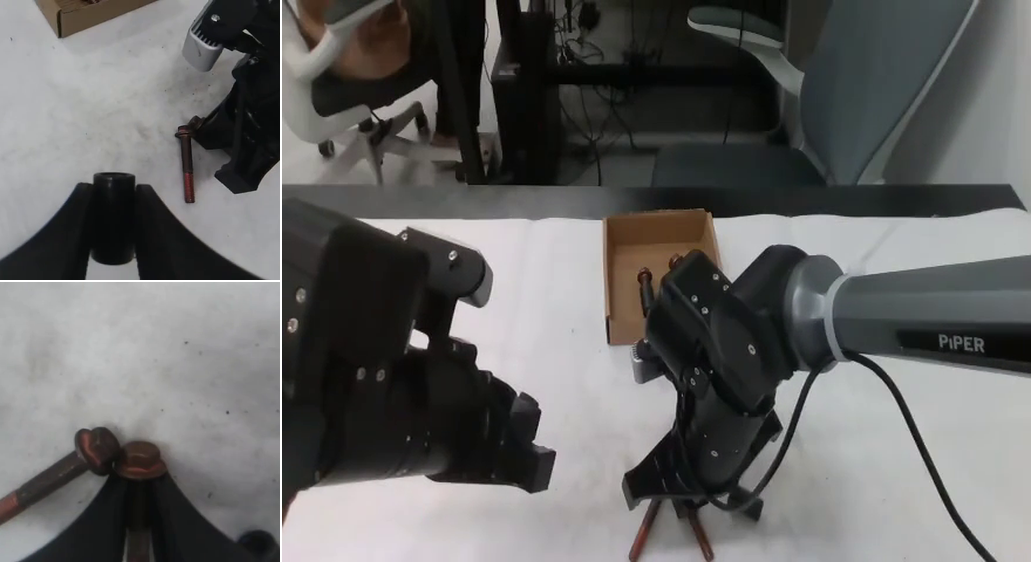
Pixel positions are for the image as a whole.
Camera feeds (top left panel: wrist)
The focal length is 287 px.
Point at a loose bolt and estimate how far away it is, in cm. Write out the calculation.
Pixel: (186, 166)
Opposite edges: (183, 125), (186, 203)
Size in the image = √((186 - 183)² + (203 - 125)²) = 78 px
Actual size ≈ 7.5 cm
Distance = focal length × actual size / size in the image = 287 × 7.5 / 78 = 27.6 cm
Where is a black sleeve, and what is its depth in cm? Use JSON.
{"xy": [113, 224], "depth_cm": 10.7}
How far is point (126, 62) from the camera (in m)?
0.32
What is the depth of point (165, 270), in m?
0.06
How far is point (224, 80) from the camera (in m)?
0.33
